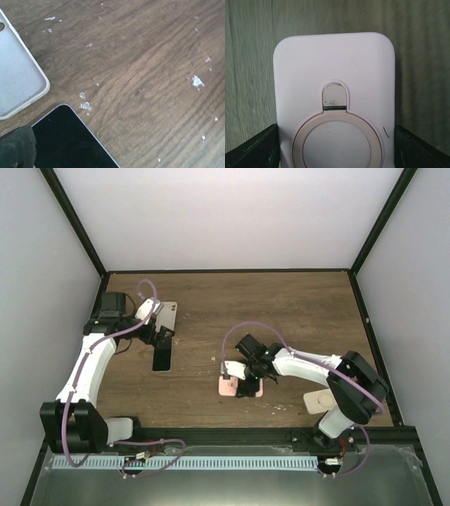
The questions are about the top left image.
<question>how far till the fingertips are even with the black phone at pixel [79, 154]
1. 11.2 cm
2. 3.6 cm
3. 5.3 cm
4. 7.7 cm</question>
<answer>1. 11.2 cm</answer>
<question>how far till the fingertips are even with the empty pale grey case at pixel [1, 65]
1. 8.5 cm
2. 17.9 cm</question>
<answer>2. 17.9 cm</answer>
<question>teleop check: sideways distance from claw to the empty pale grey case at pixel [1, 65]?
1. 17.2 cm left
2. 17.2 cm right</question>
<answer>1. 17.2 cm left</answer>
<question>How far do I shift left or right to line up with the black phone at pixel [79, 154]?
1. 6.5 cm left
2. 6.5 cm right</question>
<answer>1. 6.5 cm left</answer>
